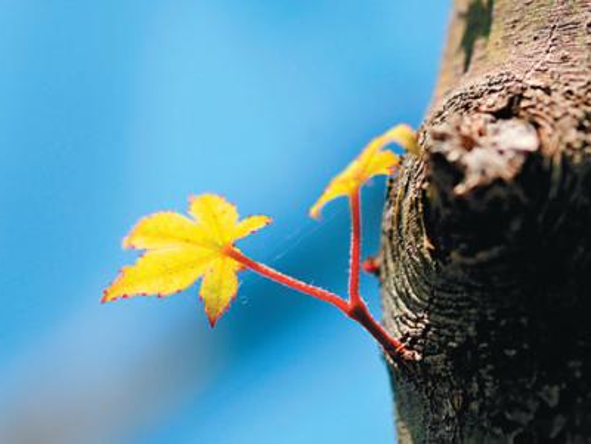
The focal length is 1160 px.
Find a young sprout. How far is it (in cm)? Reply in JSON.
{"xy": [223, 258], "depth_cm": 21.0}
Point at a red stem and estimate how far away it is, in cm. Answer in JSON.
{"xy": [328, 298], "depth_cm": 19.8}
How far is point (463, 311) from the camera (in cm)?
18.8
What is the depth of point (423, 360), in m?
0.198
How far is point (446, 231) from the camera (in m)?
0.176
